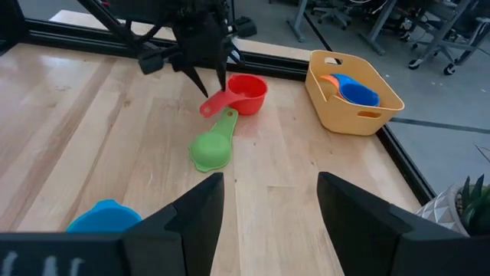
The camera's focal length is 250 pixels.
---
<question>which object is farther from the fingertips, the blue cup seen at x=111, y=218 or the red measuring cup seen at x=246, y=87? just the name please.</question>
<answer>The red measuring cup.</answer>
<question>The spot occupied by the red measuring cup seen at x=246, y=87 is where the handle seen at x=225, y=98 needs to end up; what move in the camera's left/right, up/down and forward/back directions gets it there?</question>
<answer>Right by 3.4 cm; up by 3.2 cm; forward by 5.9 cm.</answer>
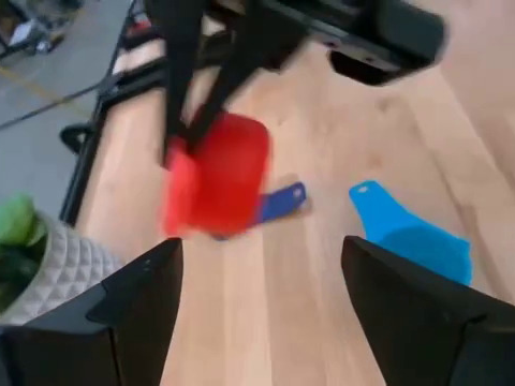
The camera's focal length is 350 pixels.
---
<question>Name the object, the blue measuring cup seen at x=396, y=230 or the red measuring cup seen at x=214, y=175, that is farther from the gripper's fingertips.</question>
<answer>The blue measuring cup.</answer>
